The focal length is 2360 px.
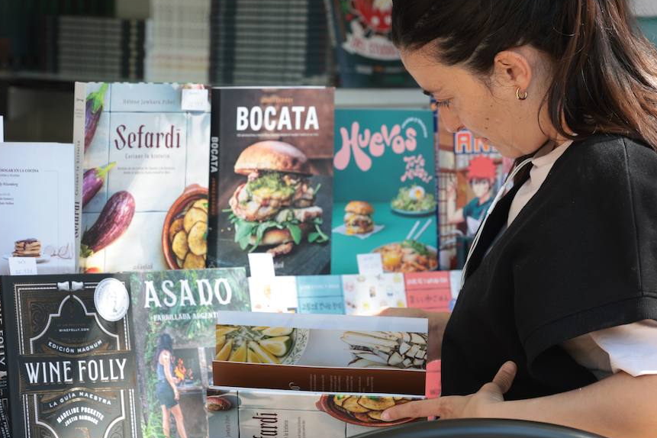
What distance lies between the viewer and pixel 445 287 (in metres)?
4.21

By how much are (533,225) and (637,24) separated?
0.38 meters

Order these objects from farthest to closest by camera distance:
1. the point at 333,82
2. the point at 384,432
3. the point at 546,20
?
the point at 333,82 → the point at 546,20 → the point at 384,432

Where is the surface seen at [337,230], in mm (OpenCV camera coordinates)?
(16, 20, 4168)

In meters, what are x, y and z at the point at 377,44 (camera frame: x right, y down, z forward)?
(0.13, -0.47, 6.36)

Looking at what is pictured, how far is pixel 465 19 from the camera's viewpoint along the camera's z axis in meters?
2.71

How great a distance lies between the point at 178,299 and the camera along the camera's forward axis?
12.1ft

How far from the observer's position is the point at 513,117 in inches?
110

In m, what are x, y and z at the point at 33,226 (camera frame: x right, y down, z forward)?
(-0.44, 0.01, 3.50)

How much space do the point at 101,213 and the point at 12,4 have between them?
412 centimetres

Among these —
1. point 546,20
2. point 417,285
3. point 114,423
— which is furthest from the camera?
point 417,285

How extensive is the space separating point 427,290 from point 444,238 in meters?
0.18

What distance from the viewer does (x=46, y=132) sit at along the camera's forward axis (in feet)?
26.6

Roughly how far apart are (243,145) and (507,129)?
118 centimetres

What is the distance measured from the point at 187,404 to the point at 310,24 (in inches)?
124

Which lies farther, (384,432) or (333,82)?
(333,82)

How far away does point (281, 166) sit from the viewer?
4.00 meters

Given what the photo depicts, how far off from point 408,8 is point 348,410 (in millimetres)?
737

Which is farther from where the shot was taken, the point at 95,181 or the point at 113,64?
the point at 113,64

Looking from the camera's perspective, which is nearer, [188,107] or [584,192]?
[584,192]

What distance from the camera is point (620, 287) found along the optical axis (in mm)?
2471

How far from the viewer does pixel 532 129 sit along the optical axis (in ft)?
9.12

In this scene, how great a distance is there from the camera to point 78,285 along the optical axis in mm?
3509
